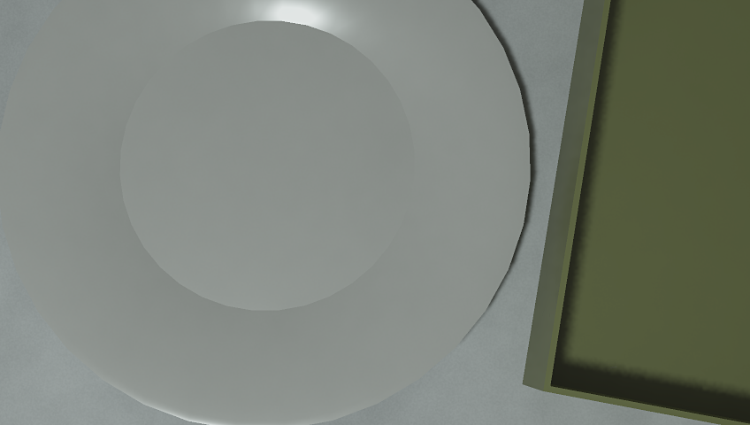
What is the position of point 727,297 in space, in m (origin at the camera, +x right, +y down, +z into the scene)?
(0.134, 0.032, 0.339)

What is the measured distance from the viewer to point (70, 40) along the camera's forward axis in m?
0.342

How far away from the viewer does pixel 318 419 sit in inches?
12.66

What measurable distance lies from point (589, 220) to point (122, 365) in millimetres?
183

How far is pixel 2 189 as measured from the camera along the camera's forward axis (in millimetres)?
333

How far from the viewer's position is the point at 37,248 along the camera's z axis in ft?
1.085

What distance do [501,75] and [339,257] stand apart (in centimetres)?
9.3

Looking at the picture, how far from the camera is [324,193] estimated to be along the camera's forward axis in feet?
1.126

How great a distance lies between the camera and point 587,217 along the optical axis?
34.3 centimetres

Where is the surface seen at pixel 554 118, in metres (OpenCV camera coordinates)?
(0.071, -0.037, 0.352)

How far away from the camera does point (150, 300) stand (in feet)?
1.093

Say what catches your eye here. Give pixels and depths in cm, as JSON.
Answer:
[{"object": "plate", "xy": [263, 196], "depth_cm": 34.3}]

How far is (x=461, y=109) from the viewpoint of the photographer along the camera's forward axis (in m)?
0.341

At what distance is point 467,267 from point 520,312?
0.098ft

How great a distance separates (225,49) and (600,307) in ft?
0.578
